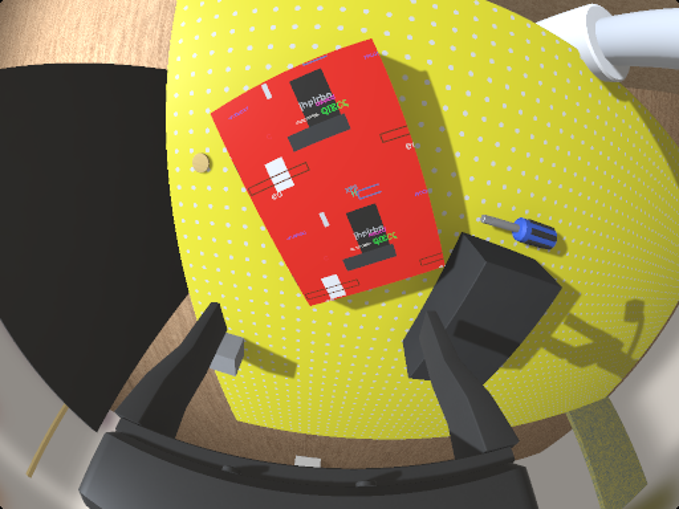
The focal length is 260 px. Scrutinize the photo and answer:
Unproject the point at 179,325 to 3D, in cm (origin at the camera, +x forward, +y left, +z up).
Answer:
(144.1, 103.3, -45.9)

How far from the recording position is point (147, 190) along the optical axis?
550 millimetres

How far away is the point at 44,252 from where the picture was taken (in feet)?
0.82

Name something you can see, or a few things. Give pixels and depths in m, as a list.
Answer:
- book (334, 174): 0.193 m
- screwdriver (525, 231): 0.204 m
- block (228, 354): 0.292 m
- box (483, 305): 0.205 m
- coin (200, 162): 0.212 m

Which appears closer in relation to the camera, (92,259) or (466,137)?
(466,137)

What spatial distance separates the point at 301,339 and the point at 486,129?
1.007 feet

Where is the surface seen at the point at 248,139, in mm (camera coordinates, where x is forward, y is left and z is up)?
(181, 70, 88)

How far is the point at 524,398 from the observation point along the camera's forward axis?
396mm

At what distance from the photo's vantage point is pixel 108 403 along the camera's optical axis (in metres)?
0.39

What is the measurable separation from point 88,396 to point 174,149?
0.59 m

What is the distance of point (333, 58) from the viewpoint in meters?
0.15

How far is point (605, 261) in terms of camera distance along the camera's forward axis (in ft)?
0.78

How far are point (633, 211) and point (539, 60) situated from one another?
261 mm

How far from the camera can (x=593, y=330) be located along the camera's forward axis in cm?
30.2

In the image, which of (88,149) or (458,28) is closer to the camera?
(458,28)

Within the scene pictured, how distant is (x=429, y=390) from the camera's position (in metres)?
0.36

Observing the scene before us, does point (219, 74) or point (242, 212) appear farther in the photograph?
point (242, 212)

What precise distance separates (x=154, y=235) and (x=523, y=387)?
0.95 meters
